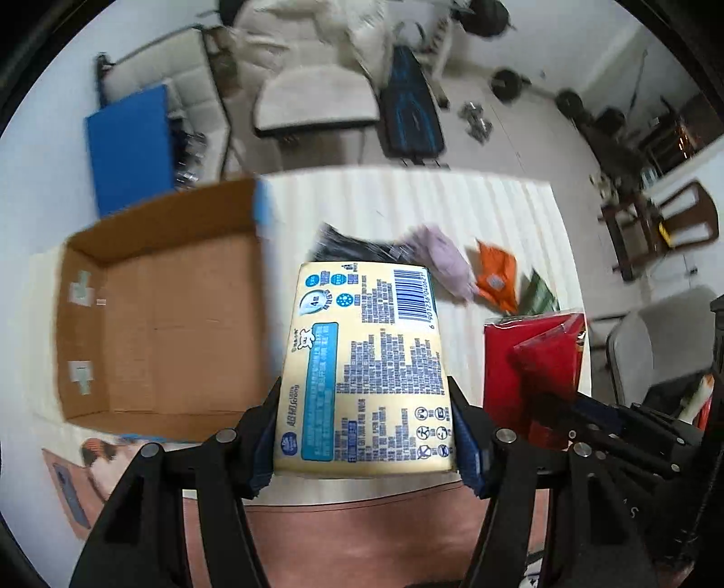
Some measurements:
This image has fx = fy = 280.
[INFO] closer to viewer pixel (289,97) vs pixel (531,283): Pixel (531,283).
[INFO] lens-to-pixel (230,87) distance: 42.0 inches.
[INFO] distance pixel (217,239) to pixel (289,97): 30.7 inches.
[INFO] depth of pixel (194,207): 10.6 inches.
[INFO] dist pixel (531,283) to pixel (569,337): 9.4 inches.
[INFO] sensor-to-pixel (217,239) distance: 13.2 inches.
